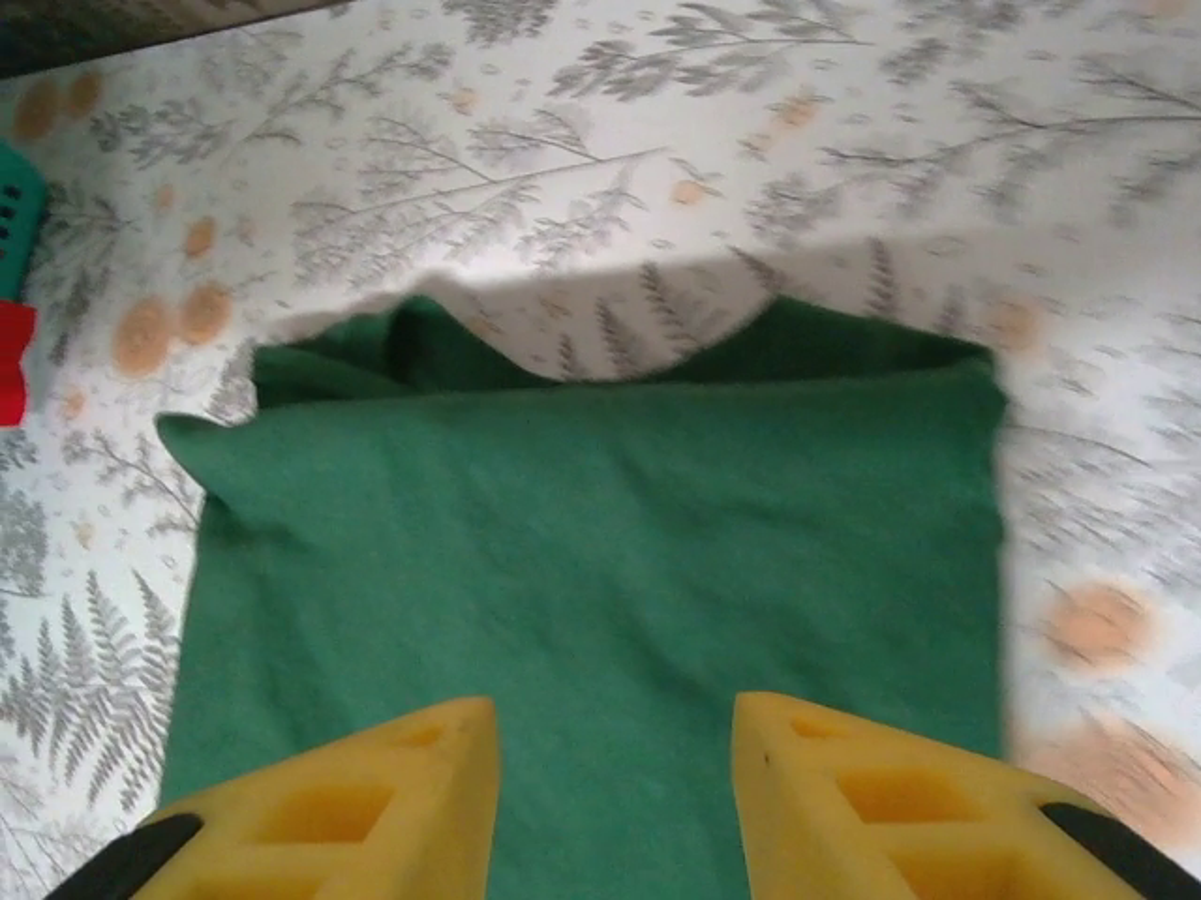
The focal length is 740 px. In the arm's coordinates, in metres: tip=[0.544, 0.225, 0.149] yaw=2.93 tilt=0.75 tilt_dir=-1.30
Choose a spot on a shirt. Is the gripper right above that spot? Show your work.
Shirt: pixel (601, 546)
Where the gripper would land: (755, 670)
Error right in the picture: about -0.033 m
Error up in the picture: about 0.029 m
Picture right, in the arm's axes = (cos(yaw), sin(yaw)) = (cos(2.93), sin(2.93)) = (-0.978, 0.210)
Picture up, in the arm's axes = (-sin(yaw), cos(yaw)) = (-0.210, -0.978)
Move = error right * picture right + error up * picture up = -0.033 * (-0.978, 0.210) + 0.029 * (-0.210, -0.978) = (0.026, -0.035) m
New position = tip + move = (0.544, 0.225) + (0.026, -0.035) = (0.570, 0.190) m
Length of the move = sqrt(0.026^2 + (-0.035)^2) = 0.044 m
Lined up (within 0.02 m)? 0.044 >= 0.02, so no
